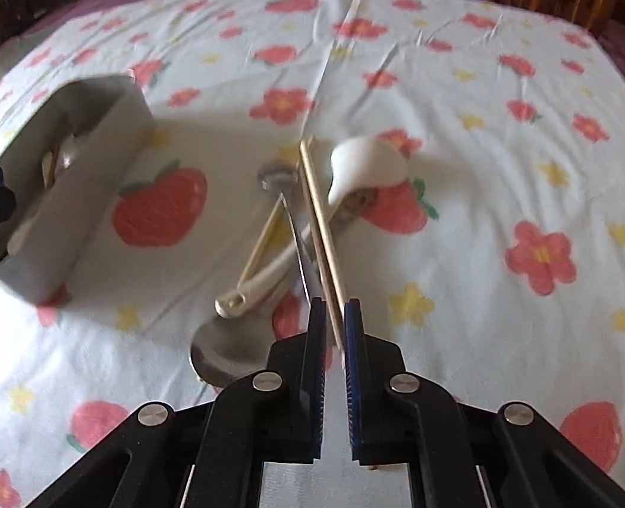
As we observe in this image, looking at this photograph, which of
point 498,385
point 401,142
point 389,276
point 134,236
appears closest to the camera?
point 498,385

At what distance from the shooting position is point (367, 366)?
87 millimetres

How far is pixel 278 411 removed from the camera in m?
0.076

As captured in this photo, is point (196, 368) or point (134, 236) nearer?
point (196, 368)

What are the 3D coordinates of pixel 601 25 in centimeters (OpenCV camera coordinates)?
(54.4, -41.9, 42.4)

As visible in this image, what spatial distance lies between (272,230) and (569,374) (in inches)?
7.99

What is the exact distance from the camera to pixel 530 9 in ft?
1.592

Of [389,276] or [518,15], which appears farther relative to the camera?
[518,15]

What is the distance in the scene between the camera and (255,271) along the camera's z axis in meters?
0.218

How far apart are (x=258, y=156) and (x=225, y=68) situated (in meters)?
0.153

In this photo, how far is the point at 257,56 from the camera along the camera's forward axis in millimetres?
355

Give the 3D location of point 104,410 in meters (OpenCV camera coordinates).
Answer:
(-0.121, 0.093, 0.176)

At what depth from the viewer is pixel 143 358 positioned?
19.3 cm

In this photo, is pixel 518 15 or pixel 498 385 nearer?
pixel 498 385

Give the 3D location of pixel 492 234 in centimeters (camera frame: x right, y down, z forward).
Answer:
(11.6, -1.1, 21.7)

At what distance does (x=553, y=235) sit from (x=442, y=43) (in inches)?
10.73

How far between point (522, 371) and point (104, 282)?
0.264 meters

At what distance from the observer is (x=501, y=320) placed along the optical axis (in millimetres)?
188

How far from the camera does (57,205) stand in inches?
7.97

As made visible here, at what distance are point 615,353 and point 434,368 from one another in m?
0.124

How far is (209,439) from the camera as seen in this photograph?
0.206 feet

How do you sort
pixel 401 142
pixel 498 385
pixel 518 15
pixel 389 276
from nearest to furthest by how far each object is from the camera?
pixel 498 385 → pixel 389 276 → pixel 401 142 → pixel 518 15

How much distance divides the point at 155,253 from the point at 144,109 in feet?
0.457
